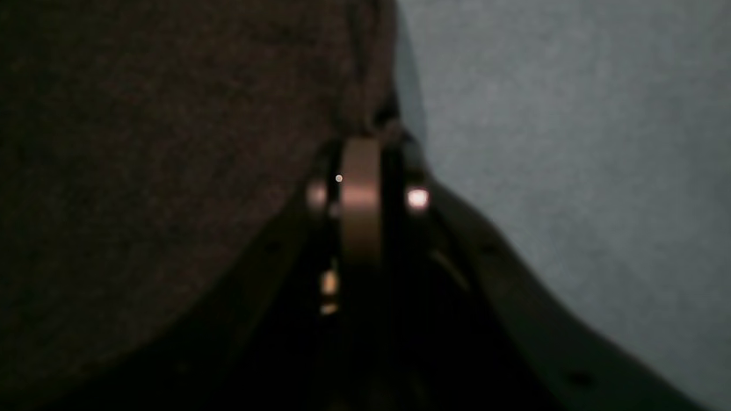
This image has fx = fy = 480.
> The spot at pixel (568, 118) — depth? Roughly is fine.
Estimated at 4 inches.
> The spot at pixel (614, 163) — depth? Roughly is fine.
Estimated at 4 inches.
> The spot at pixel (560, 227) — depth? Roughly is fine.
Estimated at 4 inches.
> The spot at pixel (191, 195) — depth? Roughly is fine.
Estimated at 5 inches.
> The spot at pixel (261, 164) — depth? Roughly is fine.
Estimated at 5 inches.
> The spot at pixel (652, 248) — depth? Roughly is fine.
Estimated at 4 inches.
